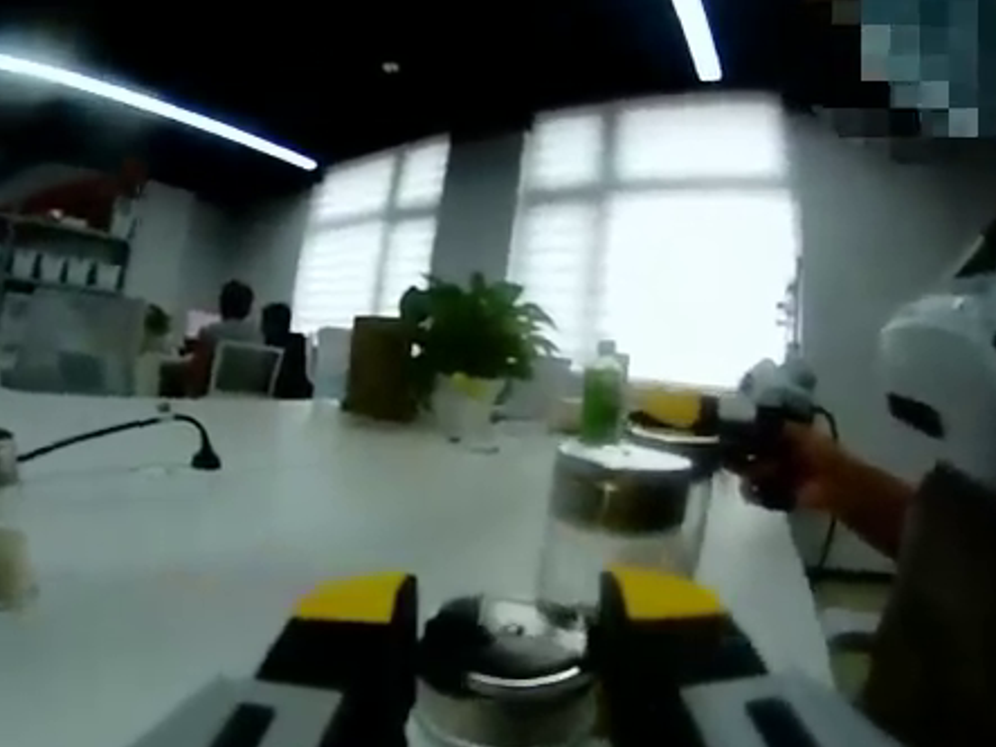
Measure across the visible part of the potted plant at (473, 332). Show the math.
Actual size: about 34.1 cm
Edges: (414, 388), (521, 289)
Size in pixels = sqrt((521 - 414)^2 + (388 - 289)^2) = 146 px
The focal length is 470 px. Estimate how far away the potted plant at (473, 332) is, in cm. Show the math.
Depth = focal length * actual size / size in pixels = 470 * 34.1 / 146 = 109.8 cm
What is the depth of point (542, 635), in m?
0.10
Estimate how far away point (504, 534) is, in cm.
42.3
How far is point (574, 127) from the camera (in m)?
2.82
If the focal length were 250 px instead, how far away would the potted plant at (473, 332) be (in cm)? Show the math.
Depth = focal length * actual size / size in pixels = 250 * 34.1 / 146 = 58.4 cm
